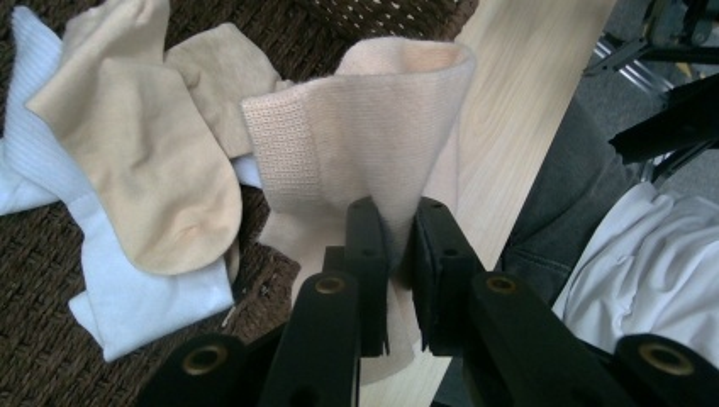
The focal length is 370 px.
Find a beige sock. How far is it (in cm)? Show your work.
Location: (350, 131)
Endpoints: (336, 73), (403, 244)
Span in the image = √((403 - 336)² + (244 - 73)²) = 184 px
True span ≈ 4.7 cm
Distance = focal length · true span / span in the image = 370 · 4.7 / 184 = 9.5 cm
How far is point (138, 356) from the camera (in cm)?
23.5
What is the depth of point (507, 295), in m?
0.065
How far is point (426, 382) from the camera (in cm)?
28.8
